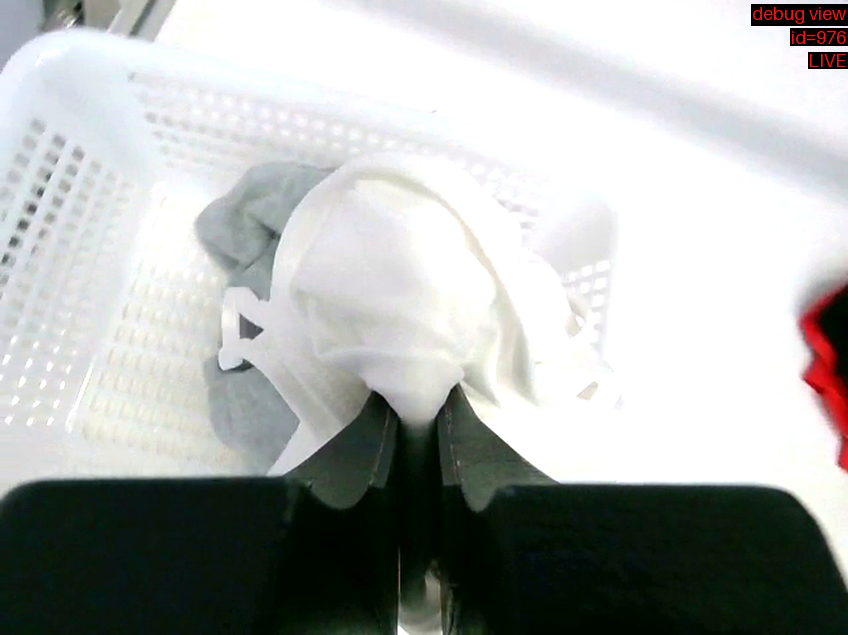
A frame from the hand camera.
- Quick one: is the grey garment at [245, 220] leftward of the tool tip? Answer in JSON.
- {"result": true}
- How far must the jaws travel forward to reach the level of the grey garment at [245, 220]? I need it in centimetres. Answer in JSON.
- {"result_cm": 14.1}
